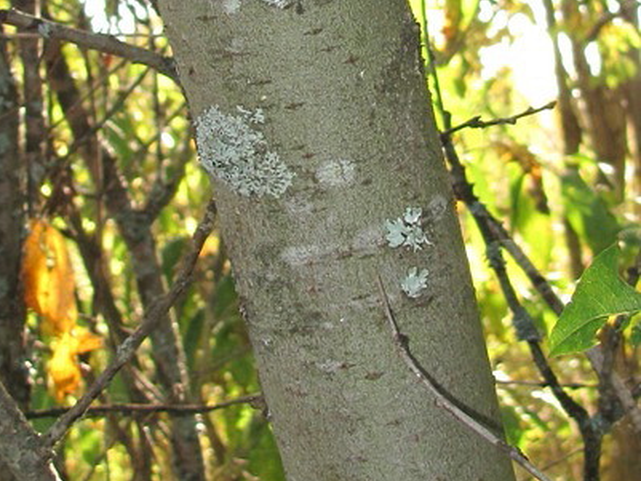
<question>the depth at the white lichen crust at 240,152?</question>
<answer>About 733 millimetres from the camera.</answer>
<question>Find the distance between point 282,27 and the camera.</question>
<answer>722 millimetres from the camera.</answer>
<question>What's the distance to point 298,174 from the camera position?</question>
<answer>About 728 millimetres from the camera.</answer>
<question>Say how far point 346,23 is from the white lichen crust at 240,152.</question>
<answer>It comes to 61 millimetres.</answer>
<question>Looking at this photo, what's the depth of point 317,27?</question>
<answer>It's about 723 millimetres away.</answer>
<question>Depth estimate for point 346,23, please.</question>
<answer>The depth is 726 millimetres.</answer>
